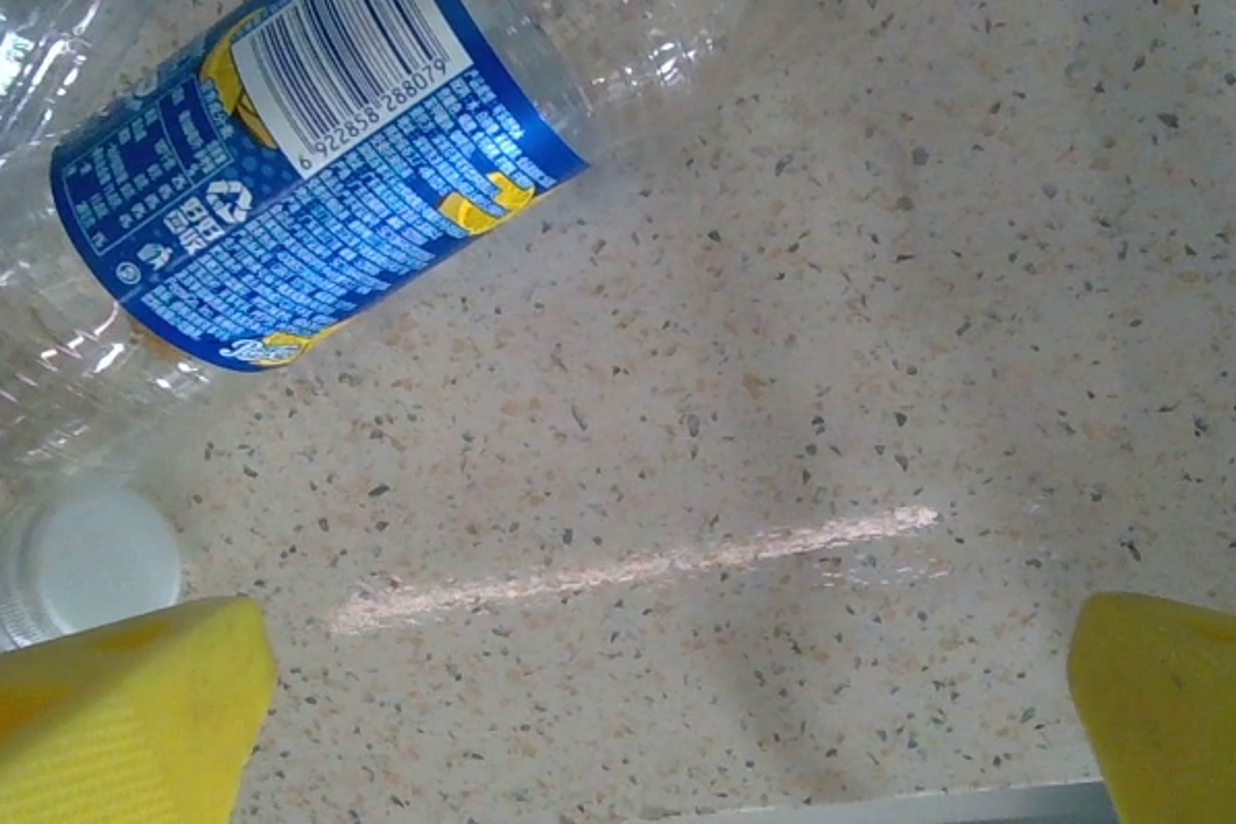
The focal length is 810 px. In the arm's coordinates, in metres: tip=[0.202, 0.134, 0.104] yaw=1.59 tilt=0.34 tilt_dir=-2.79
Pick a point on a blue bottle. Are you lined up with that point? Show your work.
Blue bottle: at (303, 183)
Going straight down, the gripper lands at: (710, 428)
Error right in the image ~ -0.061 m
Error up in the image ~ 0.054 m
Image right, in the arm's axes = (cos(yaw), sin(yaw)) = (cos(1.59), sin(1.59)) = (-0.019, 1.000)
Image up, in the arm's axes = (-sin(yaw), cos(yaw)) = (-1.000, -0.019)
Move = error right * image right + error up * image up = -0.061 * (-0.019, 1.000) + 0.054 * (-1.000, -0.019) = (-0.053, -0.062) m
Goal = tip + move = (0.202, 0.134) + (-0.053, -0.062) = (0.149, 0.072) m
Distance to move = sqrt((-0.053)**2 + (-0.062)**2) = 0.082 m
Lined up (within 0.02 m)? 0.082 >= 0.02, so no
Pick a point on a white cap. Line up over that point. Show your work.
White cap: at (73, 555)
Going straight down, the gripper lands at: (710, 428)
Error right in the image ~ -0.167 m
Error up in the image ~ -0.038 m
Image right, in the arm's axes = (cos(yaw), sin(yaw)) = (cos(1.59), sin(1.59)) = (-0.019, 1.000)
Image up, in the arm's axes = (-sin(yaw), cos(yaw)) = (-1.000, -0.019)
Move = error right * image right + error up * image up = -0.167 * (-0.019, 1.000) + (-0.038) * (-1.000, -0.019) = (0.041, -0.166) m
Goal = tip + move = (0.202, 0.134) + (0.041, -0.166) = (0.243, -0.032) m
Distance to move = sqrt(0.041**2 + (-0.166)**2) = 0.171 m
Lined up already (within 0.02 m)? 0.171 >= 0.02, so no
